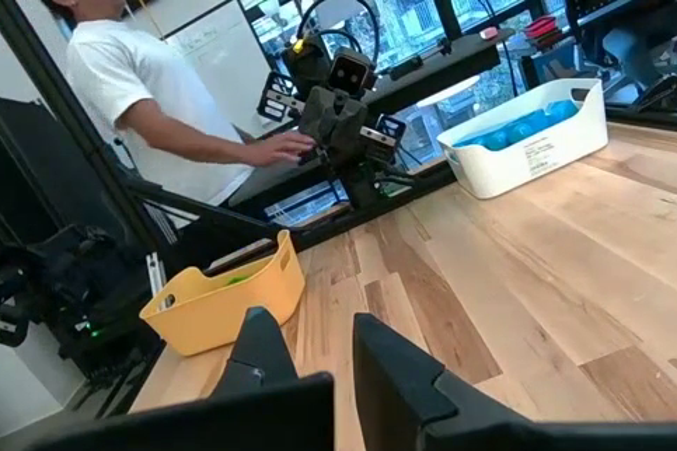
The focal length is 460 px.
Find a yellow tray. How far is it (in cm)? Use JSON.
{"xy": [199, 324], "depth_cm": 56.3}
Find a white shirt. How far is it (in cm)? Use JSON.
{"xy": [128, 69], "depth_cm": 105.5}
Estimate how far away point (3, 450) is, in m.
2.74
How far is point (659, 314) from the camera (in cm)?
30.7
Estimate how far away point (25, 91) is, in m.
3.14
